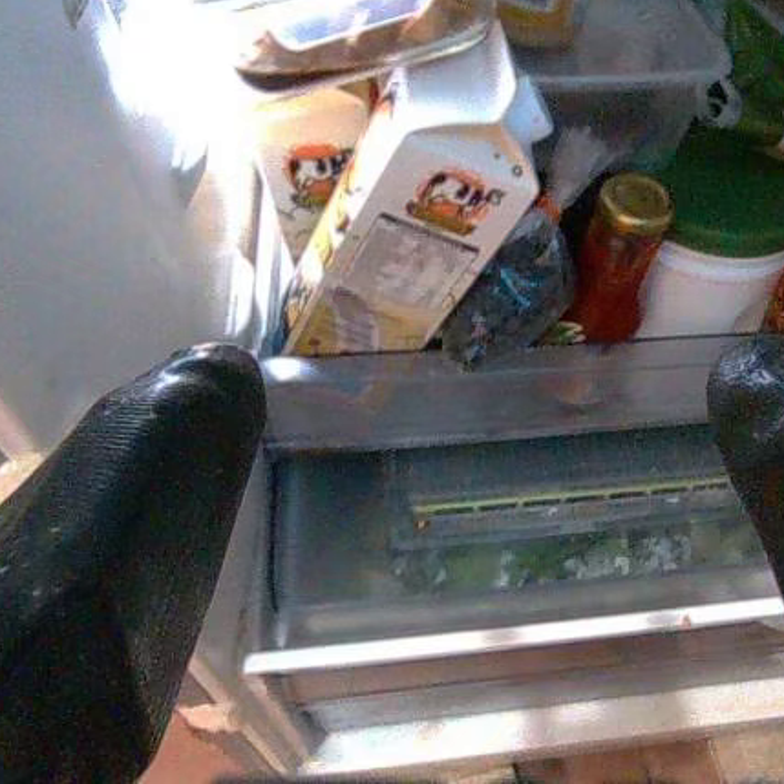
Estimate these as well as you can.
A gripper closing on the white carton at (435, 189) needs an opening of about 8.2 cm.
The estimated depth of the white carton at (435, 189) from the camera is 32.2 cm.
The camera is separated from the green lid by 39.0 cm.
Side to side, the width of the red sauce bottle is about 3.7 cm.
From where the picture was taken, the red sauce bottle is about 36.2 cm away.
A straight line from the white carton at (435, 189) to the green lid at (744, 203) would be 17.5 cm long.
